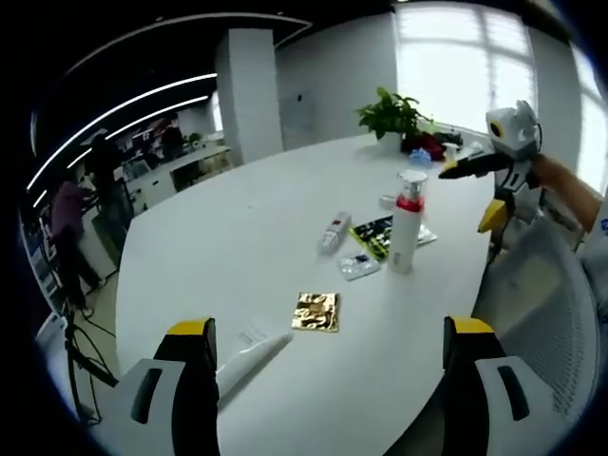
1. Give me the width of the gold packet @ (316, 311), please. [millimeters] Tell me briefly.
The gold packet @ (316, 311) has a width of 64 millimeters.
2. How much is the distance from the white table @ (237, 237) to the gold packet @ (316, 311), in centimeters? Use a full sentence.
The actual distance between the white table @ (237, 237) and the gold packet @ (316, 311) is close to 27.7 centimeters.
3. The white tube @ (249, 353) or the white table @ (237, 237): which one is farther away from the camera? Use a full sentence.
Out of the white tube @ (249, 353) and the white table @ (237, 237), the one further from the camera is the white table.
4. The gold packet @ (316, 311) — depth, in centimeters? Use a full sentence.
Seen from the camera, the gold packet @ (316, 311) lies at a depth of 27.6 centimeters.
